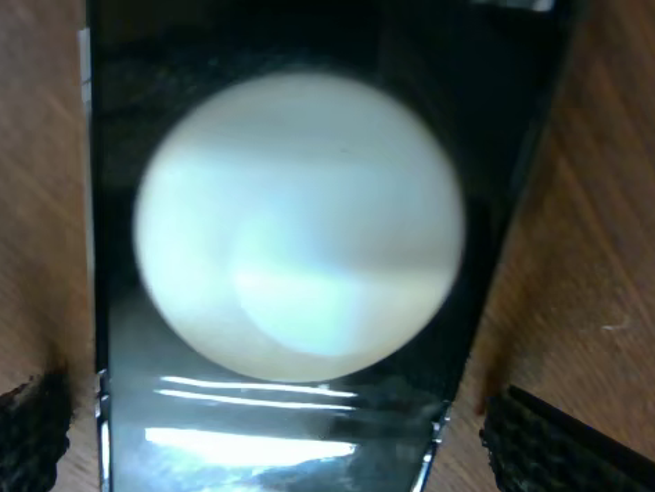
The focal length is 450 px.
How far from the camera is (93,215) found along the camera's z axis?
74mm

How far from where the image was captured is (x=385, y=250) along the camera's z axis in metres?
0.082

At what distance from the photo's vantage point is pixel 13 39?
6.8 cm

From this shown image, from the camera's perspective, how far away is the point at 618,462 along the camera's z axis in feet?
0.223

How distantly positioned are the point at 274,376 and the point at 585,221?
6.8cm

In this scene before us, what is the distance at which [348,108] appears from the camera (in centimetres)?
7.2

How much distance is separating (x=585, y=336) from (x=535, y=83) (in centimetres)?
5.7

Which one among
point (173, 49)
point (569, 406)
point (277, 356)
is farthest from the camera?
point (569, 406)

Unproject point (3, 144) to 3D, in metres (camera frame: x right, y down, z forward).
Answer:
(-0.057, -0.018, 0.074)

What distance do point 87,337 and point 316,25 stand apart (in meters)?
0.074

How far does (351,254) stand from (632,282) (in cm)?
6.2

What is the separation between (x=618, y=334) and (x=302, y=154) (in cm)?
8.1

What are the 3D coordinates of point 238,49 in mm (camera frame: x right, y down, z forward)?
(-14, -30, 67)

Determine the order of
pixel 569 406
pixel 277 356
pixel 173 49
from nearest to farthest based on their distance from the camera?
pixel 173 49, pixel 277 356, pixel 569 406

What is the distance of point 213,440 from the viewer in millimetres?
93

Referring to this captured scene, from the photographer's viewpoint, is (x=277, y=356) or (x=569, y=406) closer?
(x=277, y=356)

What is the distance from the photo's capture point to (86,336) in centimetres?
8.9

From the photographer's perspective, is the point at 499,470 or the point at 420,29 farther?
the point at 499,470

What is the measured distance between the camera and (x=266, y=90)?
2.74 inches

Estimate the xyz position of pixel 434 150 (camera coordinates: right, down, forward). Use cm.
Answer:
(1.7, -1.6, 7.6)

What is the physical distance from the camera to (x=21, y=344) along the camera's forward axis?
0.287 ft

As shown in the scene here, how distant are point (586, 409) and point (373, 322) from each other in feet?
0.201
